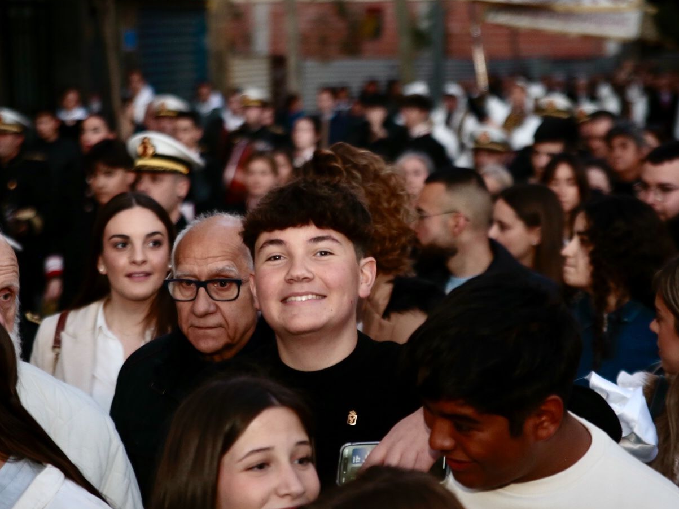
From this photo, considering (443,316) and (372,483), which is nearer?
(372,483)

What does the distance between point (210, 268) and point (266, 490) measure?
1.61m

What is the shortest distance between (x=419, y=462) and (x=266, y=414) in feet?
1.22

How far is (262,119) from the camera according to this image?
53.5 feet

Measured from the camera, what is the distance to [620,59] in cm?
3840

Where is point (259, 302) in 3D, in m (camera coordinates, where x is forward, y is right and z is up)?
(3.22, -0.21, -0.13)

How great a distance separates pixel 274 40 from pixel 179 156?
30.9m

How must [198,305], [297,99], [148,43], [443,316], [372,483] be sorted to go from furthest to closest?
[148,43] → [297,99] → [198,305] → [443,316] → [372,483]

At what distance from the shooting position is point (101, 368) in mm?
5020

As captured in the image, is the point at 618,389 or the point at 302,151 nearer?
the point at 618,389

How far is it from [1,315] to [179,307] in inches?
24.5

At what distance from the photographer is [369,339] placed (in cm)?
338

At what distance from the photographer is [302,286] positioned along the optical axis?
10.4 feet

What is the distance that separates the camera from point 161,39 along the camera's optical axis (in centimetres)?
2653

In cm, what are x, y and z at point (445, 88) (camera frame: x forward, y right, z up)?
(3164, 276, 435)

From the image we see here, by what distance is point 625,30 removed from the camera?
13.1 m

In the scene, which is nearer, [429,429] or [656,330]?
[429,429]

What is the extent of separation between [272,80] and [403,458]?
3107 centimetres

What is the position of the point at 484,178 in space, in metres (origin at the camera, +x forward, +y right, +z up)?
(8.80, 1.06, 0.56)

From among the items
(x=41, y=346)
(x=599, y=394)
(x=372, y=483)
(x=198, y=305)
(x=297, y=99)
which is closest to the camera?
(x=372, y=483)

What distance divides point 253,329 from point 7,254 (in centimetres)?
91

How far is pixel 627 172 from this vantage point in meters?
9.72

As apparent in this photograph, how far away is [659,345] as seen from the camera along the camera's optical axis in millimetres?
3514
